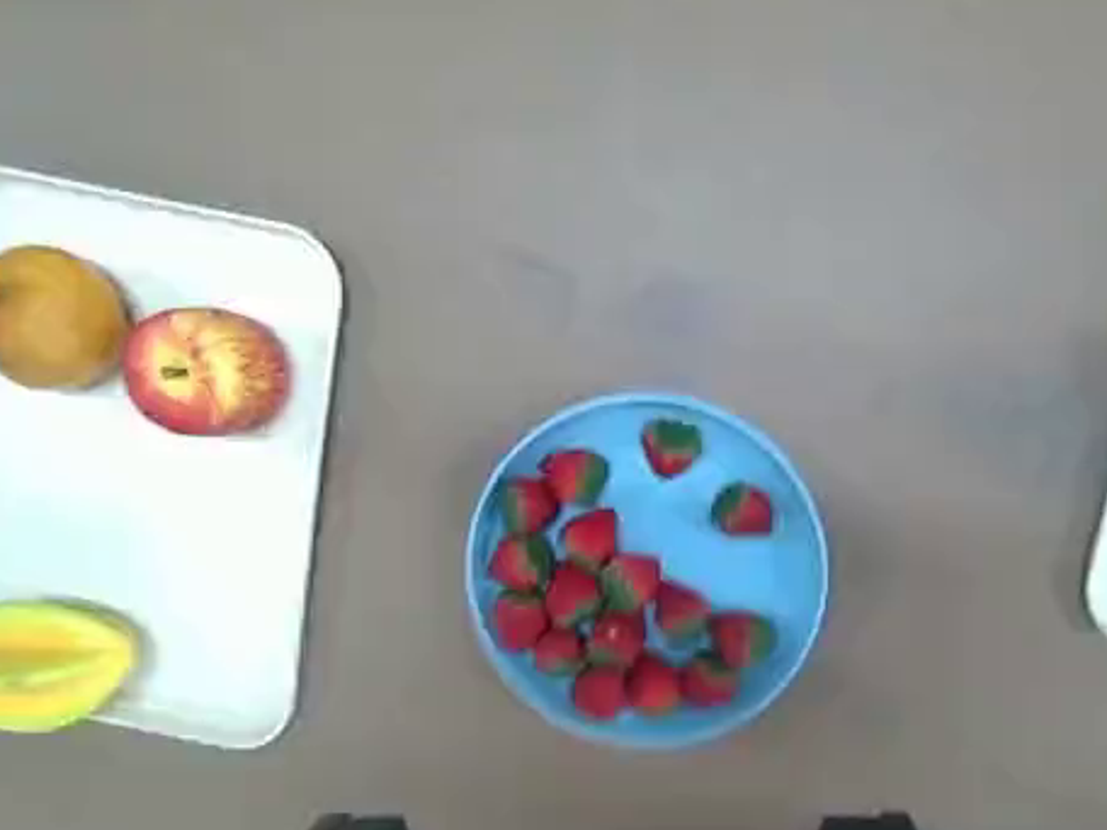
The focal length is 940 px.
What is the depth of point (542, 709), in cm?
53.2
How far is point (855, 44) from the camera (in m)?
0.48
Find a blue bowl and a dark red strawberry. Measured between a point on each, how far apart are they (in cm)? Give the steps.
Blue bowl: pixel (773, 578), depth ≈ 53.4 cm
Dark red strawberry: pixel (668, 440), depth ≈ 51.1 cm
Offset across the image ≈ 9.6 cm
Depth offset = 53.4 - 51.1 = 2.3 cm
Total distance = sqrt(offset across the image^2 + depth offset^2) = sqrt(9.6^2 + 2.3^2) = 9.9 cm
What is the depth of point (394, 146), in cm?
49.8
